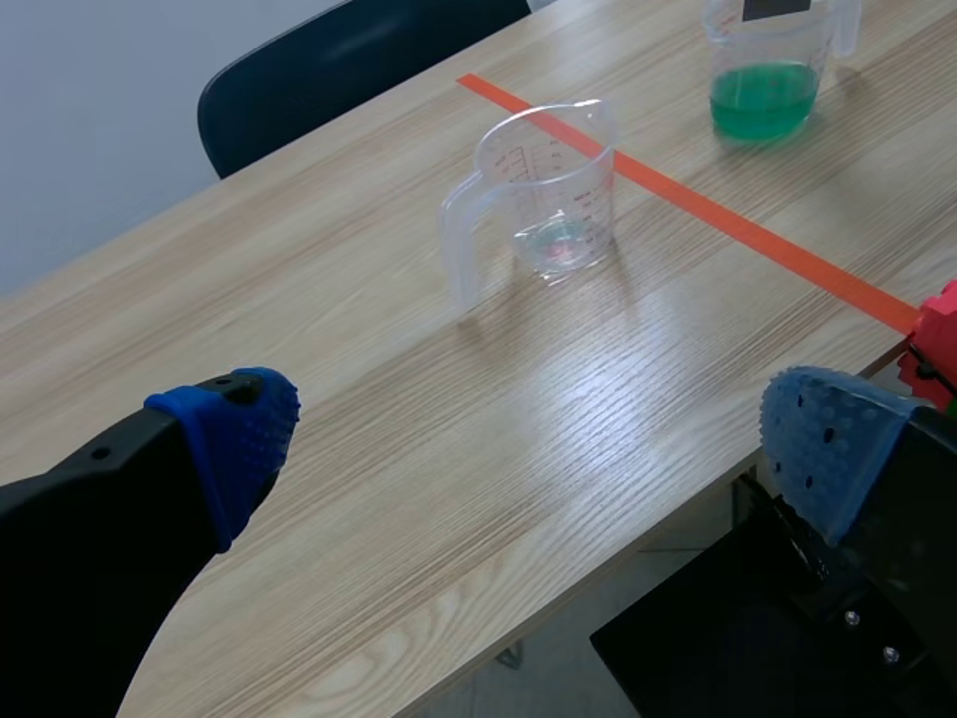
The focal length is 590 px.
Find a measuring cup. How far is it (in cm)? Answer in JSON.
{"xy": [549, 190], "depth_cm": 35.7}
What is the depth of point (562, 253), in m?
0.407
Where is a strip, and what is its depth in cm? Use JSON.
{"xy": [862, 295], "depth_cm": 34.4}
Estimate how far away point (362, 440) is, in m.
0.372
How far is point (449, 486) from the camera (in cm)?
33.6
